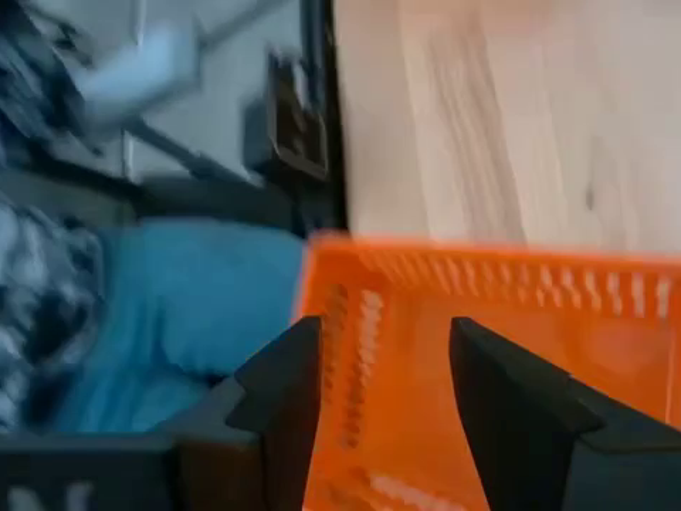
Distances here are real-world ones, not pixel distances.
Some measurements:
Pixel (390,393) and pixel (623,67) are 7.3 in apart.
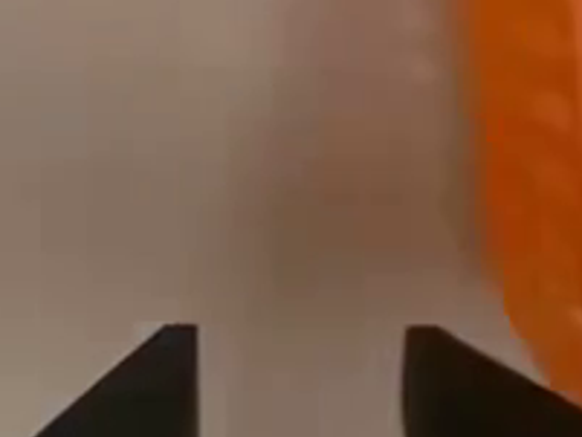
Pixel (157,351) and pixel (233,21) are 2.0 in apart.
